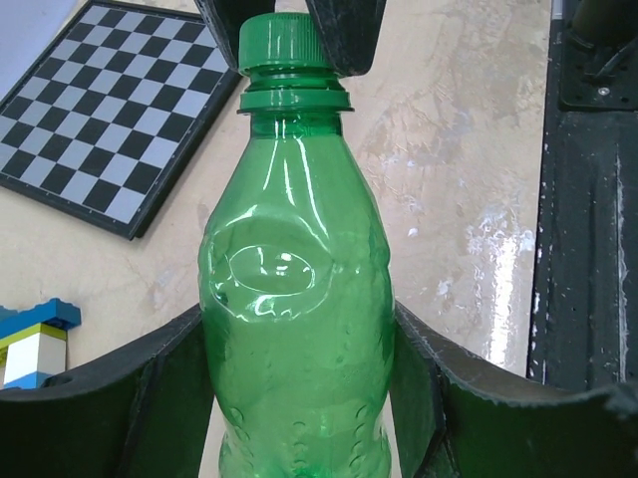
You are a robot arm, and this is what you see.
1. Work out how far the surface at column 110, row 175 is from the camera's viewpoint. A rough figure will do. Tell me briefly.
Close to 17 in.
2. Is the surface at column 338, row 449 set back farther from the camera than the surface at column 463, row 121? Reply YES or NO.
NO
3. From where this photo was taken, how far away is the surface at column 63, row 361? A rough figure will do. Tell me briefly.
Approximately 15 in.
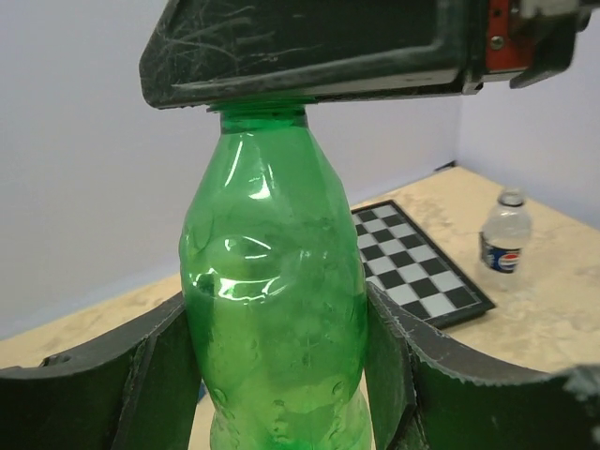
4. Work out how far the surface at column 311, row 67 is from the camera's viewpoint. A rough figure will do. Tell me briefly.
Close to 3 in.
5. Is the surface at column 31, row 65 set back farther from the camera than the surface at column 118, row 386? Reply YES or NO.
YES
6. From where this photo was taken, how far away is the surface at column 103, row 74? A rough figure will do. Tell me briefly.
Approximately 21 in.
